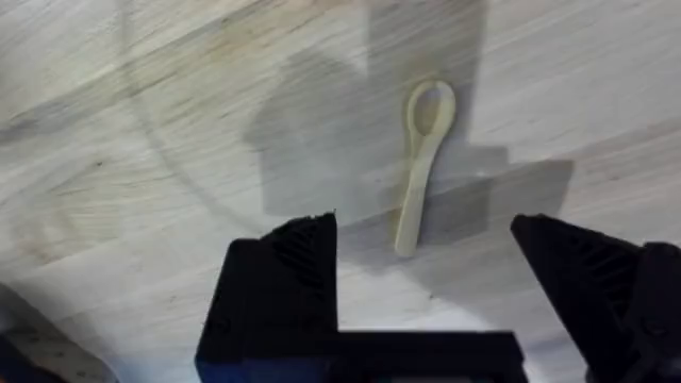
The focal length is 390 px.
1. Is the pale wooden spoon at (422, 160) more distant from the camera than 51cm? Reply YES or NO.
NO.
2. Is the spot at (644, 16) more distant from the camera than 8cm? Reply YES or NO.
YES.
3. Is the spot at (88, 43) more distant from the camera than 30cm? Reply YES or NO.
NO.
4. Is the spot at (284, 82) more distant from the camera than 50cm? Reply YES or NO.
NO.
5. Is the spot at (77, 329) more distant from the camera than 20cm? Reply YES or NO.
YES.
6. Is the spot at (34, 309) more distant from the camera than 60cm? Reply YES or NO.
NO.
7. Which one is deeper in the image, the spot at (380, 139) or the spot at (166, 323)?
spot at (166, 323)
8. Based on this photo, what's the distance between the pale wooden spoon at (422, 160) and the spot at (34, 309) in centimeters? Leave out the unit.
31
